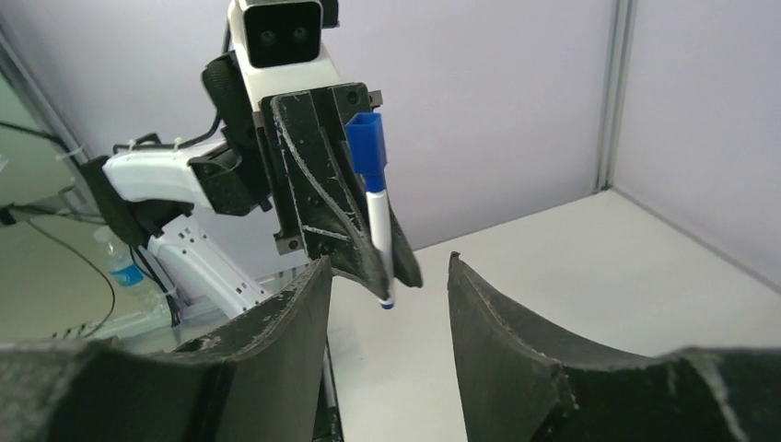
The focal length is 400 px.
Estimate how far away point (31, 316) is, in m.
0.864
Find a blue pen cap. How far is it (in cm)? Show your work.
Location: (365, 126)
Edge pixels: (361, 112), (373, 191)
Span in pixels = sqrt((373 - 361)**2 + (191 - 112)**2) = 80 px
Real span ~ 3.3 cm
Depth = focal length * real span / span in pixels = 400 * 3.3 / 80 = 16.5 cm
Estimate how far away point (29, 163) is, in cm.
62.6
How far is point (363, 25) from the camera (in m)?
0.675
